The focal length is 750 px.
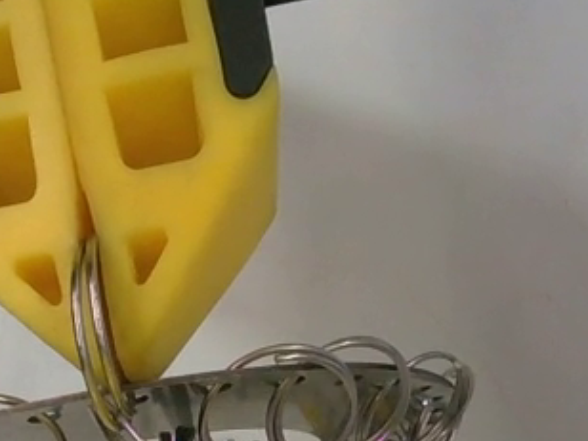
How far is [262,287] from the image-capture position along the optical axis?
12.39 inches

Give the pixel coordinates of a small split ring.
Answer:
(111, 401)

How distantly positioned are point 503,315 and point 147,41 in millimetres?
261

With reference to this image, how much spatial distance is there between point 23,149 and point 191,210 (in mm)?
22

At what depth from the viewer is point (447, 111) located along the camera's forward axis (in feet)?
1.25

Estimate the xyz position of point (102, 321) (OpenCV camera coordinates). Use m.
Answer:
(-0.022, 0.011, 0.083)

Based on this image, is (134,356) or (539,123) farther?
(539,123)

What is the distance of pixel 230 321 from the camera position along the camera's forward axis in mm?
304

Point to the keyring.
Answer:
(285, 388)

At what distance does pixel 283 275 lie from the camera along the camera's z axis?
0.32m

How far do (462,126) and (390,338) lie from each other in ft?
0.40

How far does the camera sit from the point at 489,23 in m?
0.42

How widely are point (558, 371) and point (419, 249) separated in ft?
0.24

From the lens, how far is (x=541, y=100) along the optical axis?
0.39 metres

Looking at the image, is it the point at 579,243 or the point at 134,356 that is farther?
the point at 579,243

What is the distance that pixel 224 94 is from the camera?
86mm

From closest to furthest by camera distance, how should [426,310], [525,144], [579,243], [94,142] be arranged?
[94,142]
[426,310]
[579,243]
[525,144]

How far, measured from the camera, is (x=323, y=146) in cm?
35.9

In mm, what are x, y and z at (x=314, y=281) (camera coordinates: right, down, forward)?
(7, 26, 319)
